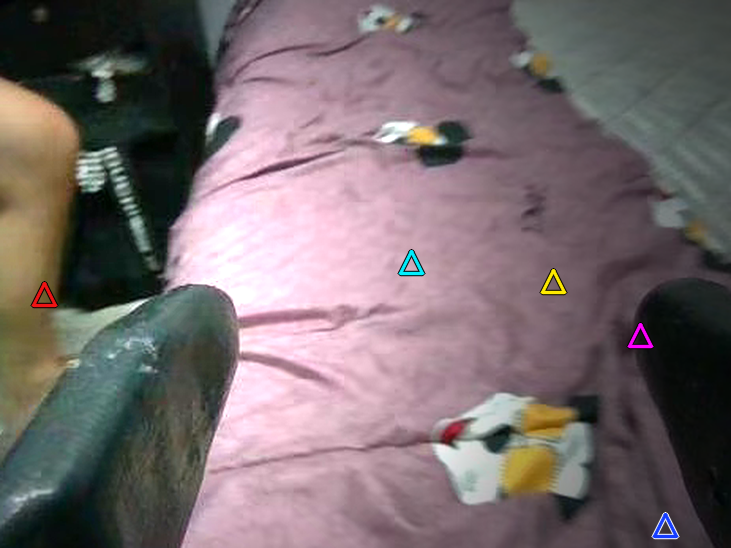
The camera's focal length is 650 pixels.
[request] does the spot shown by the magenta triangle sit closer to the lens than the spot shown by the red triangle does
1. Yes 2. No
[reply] 1.
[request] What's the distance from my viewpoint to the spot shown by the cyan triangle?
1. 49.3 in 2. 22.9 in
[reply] 2.
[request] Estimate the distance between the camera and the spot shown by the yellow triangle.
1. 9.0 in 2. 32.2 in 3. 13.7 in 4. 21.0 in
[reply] 4.
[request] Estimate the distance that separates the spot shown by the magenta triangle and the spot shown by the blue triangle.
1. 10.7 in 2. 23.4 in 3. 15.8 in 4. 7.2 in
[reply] 1.
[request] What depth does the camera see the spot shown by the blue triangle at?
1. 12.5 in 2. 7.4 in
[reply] 1.
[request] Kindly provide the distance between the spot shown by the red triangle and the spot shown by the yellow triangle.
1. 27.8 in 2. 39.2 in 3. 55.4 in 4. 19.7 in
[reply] 1.
